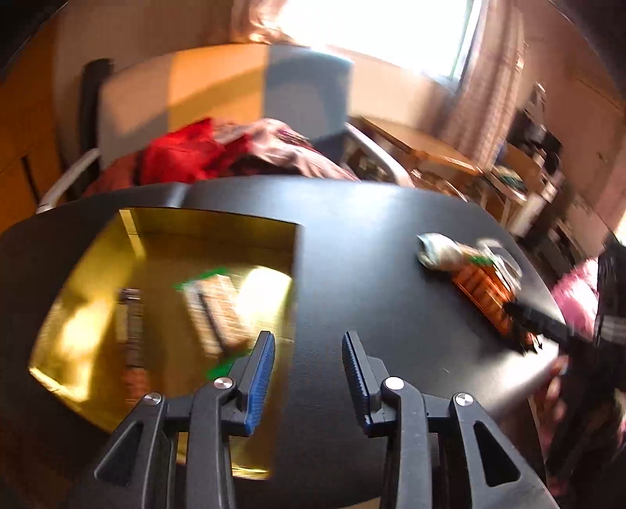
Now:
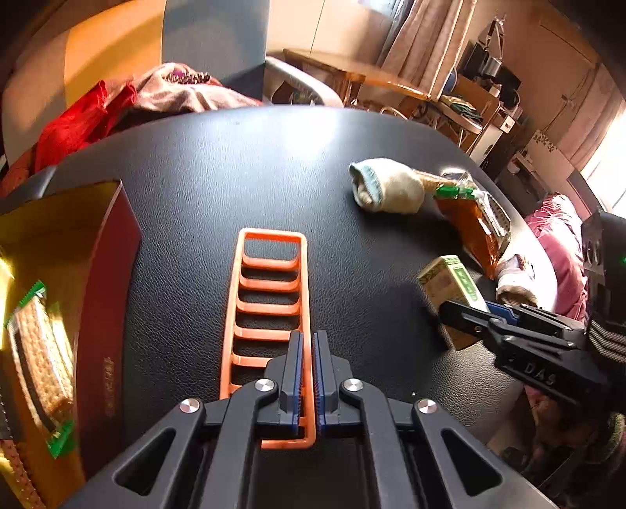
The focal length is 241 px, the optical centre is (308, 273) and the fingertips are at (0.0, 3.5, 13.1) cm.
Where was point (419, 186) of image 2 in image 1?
[459, 255]
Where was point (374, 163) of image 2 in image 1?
[431, 236]
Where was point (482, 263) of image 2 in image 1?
[491, 318]
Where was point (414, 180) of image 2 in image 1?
[456, 251]
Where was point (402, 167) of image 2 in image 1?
[449, 241]
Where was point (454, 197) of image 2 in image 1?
[480, 264]
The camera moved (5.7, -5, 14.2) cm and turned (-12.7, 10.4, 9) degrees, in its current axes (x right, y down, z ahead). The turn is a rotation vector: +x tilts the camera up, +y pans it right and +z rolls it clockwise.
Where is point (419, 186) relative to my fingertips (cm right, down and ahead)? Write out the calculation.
In image 1: (459, 255)
Lens distortion: too large to triangulate
Depth: about 22.4 cm
Right of the camera: about 11.8 cm
Down from the camera: about -9.2 cm
Offset = (right, down, depth) - fingertips = (11.8, -9.2, 22.4) - (0.0, 3.5, 13.1) = (11.8, -12.7, 9.3) cm
If I closed now, would that point be between the fingertips? no
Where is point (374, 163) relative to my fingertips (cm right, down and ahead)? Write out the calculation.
In image 1: (431, 236)
Lens distortion: too large to triangulate
Depth: about 23.1 cm
Right of the camera: about 7.0 cm
Down from the camera: about -11.6 cm
Offset = (right, down, depth) - fingertips = (7.0, -11.6, 23.1) - (0.0, 3.5, 13.1) = (7.0, -15.1, 10.0) cm
If I closed now, would that point be between the fingertips? no
